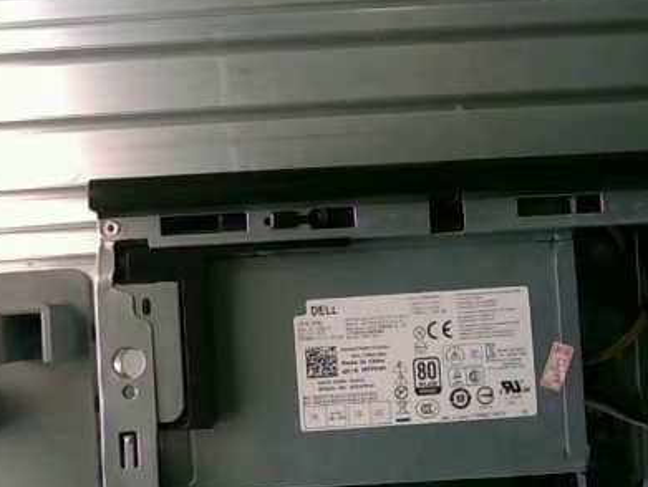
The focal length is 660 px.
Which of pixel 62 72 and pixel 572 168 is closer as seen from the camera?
pixel 572 168

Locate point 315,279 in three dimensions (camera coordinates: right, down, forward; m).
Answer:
(-0.003, 0.012, 0.213)

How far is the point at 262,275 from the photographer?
0.210 meters

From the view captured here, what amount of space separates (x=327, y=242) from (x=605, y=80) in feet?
0.863

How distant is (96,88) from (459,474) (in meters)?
0.283

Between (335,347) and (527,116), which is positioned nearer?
(335,347)

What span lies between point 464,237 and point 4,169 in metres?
0.269

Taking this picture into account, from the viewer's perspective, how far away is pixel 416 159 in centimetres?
38.2

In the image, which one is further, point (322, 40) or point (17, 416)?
point (322, 40)

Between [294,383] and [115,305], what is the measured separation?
0.062m

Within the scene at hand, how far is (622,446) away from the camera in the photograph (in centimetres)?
36.4

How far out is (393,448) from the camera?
211 mm

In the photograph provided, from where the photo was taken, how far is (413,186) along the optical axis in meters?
0.207

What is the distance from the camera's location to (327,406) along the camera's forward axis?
20.9cm

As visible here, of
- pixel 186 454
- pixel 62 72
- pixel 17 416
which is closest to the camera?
pixel 186 454

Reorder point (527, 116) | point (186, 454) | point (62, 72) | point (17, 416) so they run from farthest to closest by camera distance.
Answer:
1. point (527, 116)
2. point (62, 72)
3. point (17, 416)
4. point (186, 454)

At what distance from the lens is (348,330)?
0.697ft

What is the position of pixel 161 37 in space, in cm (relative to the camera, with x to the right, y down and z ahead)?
(-9.3, -11.7, 37.4)

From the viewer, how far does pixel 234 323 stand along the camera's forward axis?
208 millimetres

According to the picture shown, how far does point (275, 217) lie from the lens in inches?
7.99

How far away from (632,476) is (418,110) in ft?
0.764

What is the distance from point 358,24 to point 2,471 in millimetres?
321

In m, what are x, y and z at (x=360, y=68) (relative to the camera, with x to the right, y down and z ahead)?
(0.020, -0.098, 0.384)
